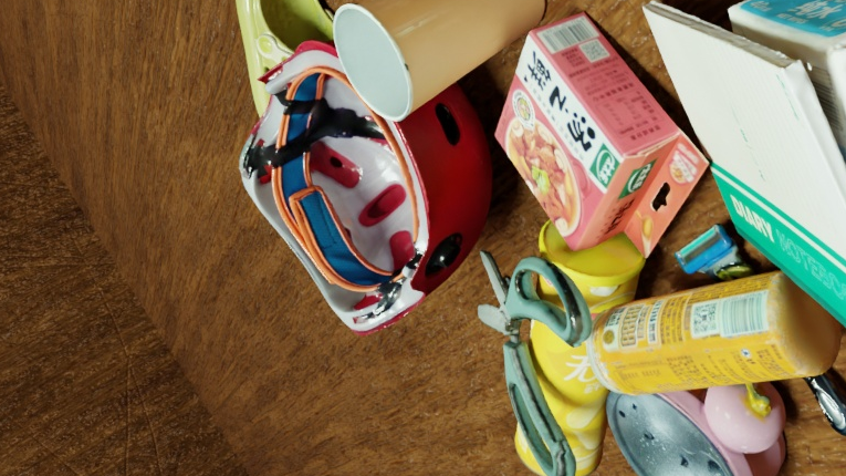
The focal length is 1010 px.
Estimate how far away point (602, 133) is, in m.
0.612
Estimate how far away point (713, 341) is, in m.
0.564
